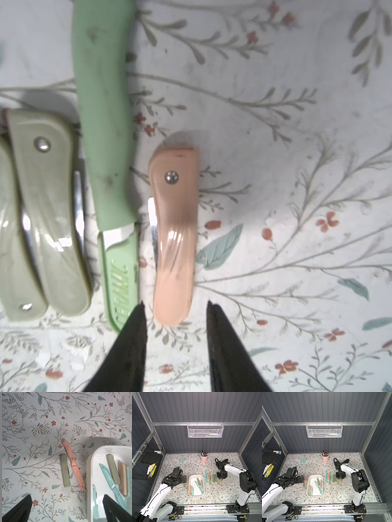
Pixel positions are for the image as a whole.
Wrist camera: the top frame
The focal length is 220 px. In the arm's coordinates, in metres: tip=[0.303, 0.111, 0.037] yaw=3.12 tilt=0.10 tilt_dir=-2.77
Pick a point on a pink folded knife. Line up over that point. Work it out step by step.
Pink folded knife: pixel (175, 231)
Spot straight below the gripper: (179, 281)
Error right in the picture ≈ -0.002 m
Error up in the picture ≈ 0.028 m
Picture right, in the arm's axes = (cos(yaw), sin(yaw)) = (cos(3.12), sin(3.12)) = (-1.000, 0.022)
Picture up, in the arm's axes = (-sin(yaw), cos(yaw)) = (-0.022, -1.000)
Move = error right × picture right + error up × picture up = -0.002 × (-1.000, 0.022) + 0.028 × (-0.022, -1.000) = (0.001, -0.028) m
New position = tip + move = (0.303, 0.111) + (0.001, -0.028) = (0.304, 0.083) m
Length of the move = √(0.001² + (-0.028)²) = 0.028 m
Lined up before moving (within 0.02 m)? 0.028 ≥ 0.02, so no
